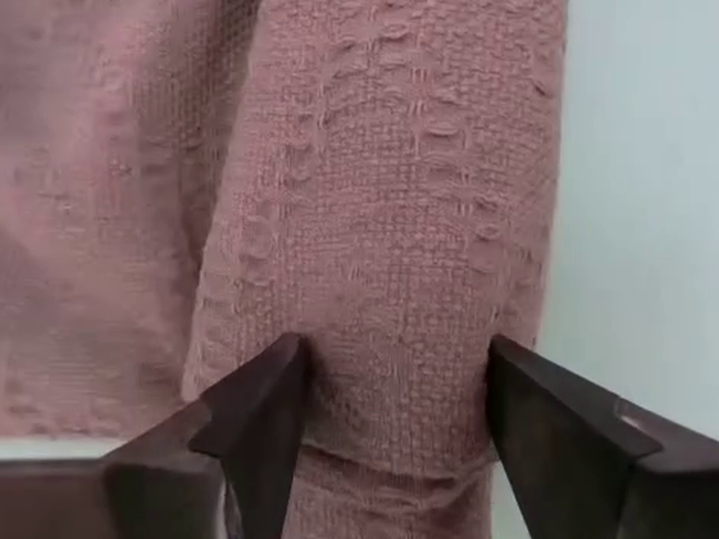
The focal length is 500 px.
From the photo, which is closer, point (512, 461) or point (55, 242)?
point (512, 461)

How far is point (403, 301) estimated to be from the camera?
0.100 meters

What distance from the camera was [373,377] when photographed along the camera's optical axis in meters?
0.102

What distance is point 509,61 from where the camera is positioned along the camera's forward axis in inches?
4.06

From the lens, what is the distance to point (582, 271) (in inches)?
5.37

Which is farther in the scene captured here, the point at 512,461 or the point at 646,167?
the point at 646,167

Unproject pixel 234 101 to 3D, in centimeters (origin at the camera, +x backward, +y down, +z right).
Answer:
(-13.9, -4.8, -3.6)

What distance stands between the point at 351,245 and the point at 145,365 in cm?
7.7

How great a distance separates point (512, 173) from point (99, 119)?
0.111 m

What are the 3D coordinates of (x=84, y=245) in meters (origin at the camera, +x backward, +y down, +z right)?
(-0.138, -0.007, -0.079)

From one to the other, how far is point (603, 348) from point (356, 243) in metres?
0.078

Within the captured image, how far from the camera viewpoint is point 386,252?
3.96 inches

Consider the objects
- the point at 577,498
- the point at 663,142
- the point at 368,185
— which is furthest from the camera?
the point at 663,142

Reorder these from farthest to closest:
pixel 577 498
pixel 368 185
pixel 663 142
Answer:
pixel 663 142 → pixel 368 185 → pixel 577 498

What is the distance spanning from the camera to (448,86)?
0.101 metres

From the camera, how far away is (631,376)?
0.132 meters

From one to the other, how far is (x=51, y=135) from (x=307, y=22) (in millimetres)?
85

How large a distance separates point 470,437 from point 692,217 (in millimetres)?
92

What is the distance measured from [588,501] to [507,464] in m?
0.026

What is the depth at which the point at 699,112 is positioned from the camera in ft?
0.467

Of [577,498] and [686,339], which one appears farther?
[686,339]

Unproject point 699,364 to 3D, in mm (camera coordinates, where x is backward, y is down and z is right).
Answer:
(-132, 25, 90)

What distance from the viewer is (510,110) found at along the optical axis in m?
0.103
